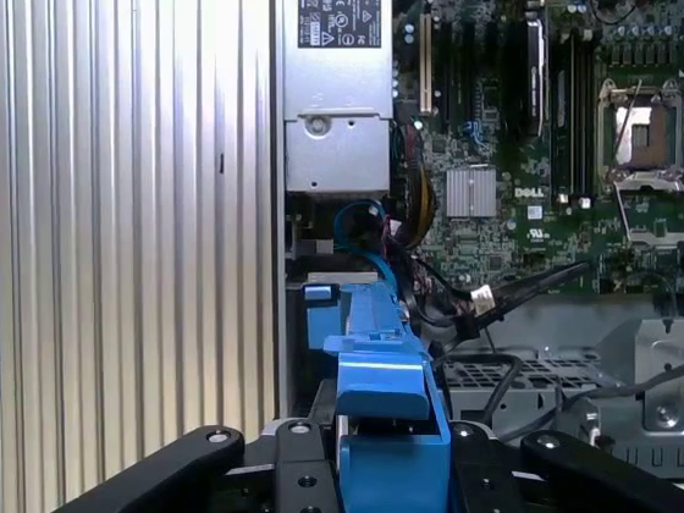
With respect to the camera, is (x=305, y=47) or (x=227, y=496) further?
(x=305, y=47)

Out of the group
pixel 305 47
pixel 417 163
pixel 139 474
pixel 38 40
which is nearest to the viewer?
pixel 139 474

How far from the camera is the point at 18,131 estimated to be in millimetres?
450

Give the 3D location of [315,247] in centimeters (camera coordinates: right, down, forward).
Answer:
(-1.8, -0.6, 32.2)

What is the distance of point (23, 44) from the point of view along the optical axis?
1.467ft

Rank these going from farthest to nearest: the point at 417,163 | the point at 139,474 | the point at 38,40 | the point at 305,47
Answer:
the point at 38,40 > the point at 417,163 > the point at 305,47 > the point at 139,474

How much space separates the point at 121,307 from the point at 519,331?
379 millimetres

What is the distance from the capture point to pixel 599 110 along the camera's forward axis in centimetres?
43.0

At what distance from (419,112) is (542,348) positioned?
24.7 cm

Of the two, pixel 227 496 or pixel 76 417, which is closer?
pixel 227 496

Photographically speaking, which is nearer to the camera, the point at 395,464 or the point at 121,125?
the point at 395,464

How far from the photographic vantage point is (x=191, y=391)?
1.521ft

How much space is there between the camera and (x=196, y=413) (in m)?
0.46

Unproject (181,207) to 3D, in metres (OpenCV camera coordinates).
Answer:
(-0.153, -0.047, 0.456)

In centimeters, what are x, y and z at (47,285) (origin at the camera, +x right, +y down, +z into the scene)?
(-28.5, 2.8, 45.9)

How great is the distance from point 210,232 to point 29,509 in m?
0.33

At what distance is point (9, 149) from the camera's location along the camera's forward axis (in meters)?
0.45

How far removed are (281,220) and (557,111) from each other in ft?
0.91

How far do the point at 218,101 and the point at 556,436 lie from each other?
1.386 ft

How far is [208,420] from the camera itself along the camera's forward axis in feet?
1.52

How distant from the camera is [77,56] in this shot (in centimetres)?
44.8

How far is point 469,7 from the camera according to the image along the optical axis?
424 mm

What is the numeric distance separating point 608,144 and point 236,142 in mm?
341
